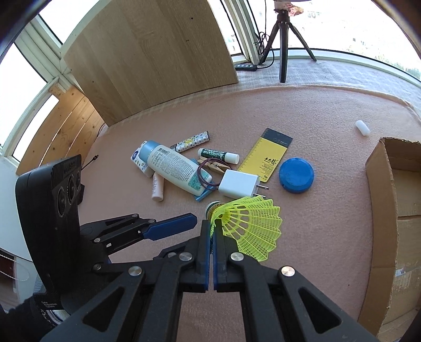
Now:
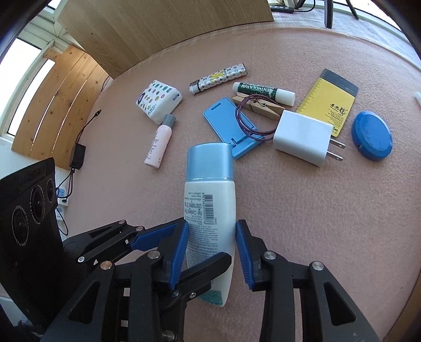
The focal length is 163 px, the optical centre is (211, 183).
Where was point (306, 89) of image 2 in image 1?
[249, 149]
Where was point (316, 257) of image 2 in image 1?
hidden
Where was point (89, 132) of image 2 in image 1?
[88, 173]
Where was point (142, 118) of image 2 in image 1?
[136, 171]
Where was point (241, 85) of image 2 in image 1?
[203, 150]
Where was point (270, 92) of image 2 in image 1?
[221, 156]
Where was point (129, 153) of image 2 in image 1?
[125, 196]
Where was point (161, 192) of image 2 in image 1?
hidden
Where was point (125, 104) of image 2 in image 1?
[120, 154]
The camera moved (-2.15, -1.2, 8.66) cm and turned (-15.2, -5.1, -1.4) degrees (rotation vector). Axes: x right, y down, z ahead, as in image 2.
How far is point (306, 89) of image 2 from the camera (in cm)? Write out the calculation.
Match in image 1: (249, 149)
Lens distortion: too large to triangulate
Depth by eye ≈ 13.4 cm
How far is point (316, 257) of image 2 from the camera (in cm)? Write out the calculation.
Match in image 1: hidden, so can't triangulate
Depth by eye ≈ 10.4 cm
